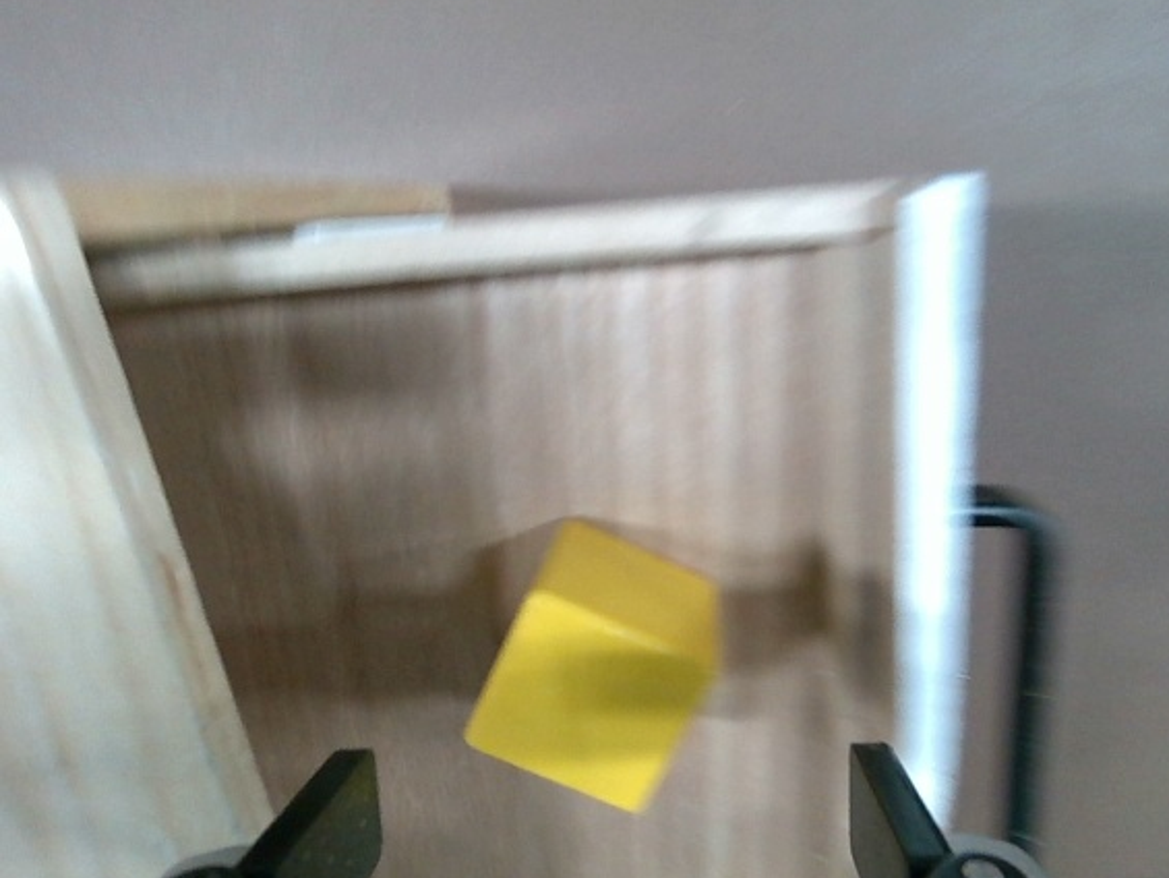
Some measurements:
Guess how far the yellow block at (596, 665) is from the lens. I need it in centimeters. 18cm
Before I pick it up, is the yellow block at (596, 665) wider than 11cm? No
